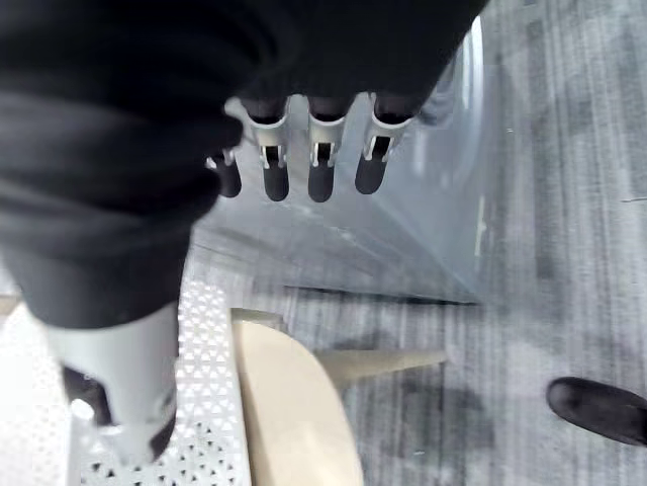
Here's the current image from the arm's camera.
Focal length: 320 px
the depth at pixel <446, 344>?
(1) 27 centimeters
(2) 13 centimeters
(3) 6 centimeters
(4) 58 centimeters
4
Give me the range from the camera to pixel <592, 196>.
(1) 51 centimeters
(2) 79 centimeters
1
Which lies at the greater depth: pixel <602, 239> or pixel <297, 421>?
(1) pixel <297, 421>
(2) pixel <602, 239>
2
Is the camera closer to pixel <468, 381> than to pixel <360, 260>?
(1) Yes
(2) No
2
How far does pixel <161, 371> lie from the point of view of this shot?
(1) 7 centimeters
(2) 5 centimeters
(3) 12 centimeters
1
